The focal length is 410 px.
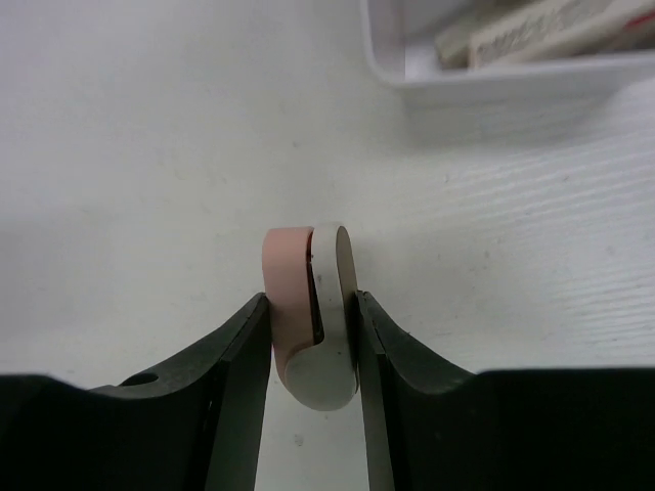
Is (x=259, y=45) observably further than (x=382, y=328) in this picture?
Yes

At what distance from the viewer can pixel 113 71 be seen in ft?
0.727

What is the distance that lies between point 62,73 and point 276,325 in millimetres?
209

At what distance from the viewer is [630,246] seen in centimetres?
17.1

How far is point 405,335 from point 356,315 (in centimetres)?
4.2

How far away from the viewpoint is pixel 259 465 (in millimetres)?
257

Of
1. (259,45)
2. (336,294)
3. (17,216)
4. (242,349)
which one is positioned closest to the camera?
(242,349)

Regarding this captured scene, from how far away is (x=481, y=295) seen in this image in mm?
193

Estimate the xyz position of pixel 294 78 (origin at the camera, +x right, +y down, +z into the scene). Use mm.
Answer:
(-17, -82, 195)

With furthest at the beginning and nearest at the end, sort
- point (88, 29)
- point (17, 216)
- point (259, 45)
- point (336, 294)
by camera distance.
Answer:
1. point (17, 216)
2. point (88, 29)
3. point (259, 45)
4. point (336, 294)

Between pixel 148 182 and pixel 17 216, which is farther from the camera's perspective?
pixel 17 216

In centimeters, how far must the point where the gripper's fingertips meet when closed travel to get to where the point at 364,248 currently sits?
6.3

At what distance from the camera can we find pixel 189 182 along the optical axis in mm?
224

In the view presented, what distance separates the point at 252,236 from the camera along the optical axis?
22.1 centimetres

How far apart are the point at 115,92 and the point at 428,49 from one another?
17.1 cm

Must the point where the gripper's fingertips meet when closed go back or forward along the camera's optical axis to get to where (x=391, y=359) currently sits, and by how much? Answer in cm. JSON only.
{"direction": "back", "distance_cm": 6.5}

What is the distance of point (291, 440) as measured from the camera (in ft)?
0.805

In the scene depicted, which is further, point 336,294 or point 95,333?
point 95,333

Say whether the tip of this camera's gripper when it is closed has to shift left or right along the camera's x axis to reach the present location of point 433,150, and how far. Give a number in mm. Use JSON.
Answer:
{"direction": "right", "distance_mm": 53}

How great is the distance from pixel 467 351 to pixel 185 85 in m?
0.199

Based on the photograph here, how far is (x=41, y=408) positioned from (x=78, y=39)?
0.840ft

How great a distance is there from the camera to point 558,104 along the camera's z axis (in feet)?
0.545

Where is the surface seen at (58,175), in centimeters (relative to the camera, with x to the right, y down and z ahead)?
(-16.8, -4.5, 24.9)

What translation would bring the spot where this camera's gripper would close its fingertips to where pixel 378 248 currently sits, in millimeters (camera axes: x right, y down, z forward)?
(29, -19, 53)

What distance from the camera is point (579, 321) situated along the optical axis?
183 mm

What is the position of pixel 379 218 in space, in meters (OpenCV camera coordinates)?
(0.024, -0.015, 0.199)

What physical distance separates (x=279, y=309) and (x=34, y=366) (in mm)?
268
